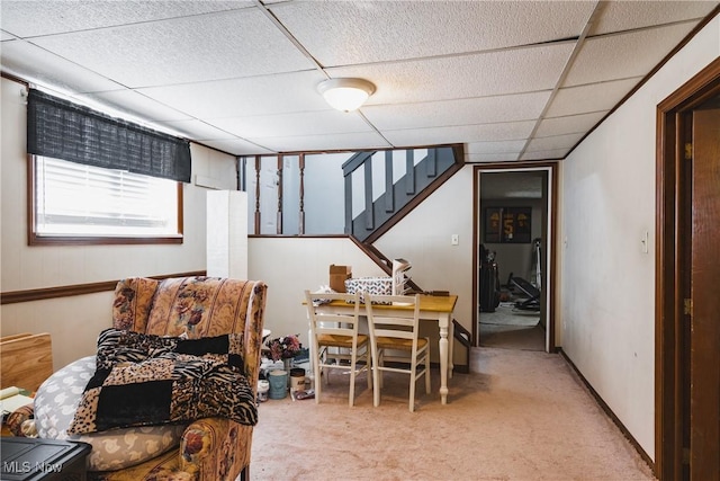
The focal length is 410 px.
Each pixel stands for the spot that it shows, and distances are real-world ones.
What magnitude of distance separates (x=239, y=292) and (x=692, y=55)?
2.36m

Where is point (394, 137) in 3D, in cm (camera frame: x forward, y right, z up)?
(386, 32, 95)

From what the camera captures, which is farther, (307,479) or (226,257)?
(226,257)

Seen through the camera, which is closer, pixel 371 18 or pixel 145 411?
pixel 145 411

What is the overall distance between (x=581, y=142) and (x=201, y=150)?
3.64 metres

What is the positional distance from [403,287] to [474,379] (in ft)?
3.55

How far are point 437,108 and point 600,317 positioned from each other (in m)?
2.03

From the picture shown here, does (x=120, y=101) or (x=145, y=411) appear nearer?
(x=145, y=411)

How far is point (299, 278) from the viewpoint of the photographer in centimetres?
447

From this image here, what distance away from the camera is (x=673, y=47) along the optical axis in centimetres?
197

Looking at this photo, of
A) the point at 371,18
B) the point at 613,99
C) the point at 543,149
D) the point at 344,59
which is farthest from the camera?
the point at 543,149

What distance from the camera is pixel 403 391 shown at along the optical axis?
349 centimetres

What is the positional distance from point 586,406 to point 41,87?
4.36 metres

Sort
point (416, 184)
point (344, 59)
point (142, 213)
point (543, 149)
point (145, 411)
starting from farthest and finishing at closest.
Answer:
point (416, 184) > point (543, 149) > point (142, 213) > point (344, 59) > point (145, 411)

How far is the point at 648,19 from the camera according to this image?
1.71 meters

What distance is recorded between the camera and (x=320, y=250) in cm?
441

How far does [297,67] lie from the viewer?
2236mm

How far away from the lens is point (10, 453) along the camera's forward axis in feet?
3.89

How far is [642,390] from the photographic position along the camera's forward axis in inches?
93.4

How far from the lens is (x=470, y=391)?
3510 mm

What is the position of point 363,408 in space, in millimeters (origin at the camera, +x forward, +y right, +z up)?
(3145, 30, -1272)

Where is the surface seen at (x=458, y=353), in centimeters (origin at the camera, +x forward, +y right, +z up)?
(403, 96, -109)

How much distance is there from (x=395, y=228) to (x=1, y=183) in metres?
3.65
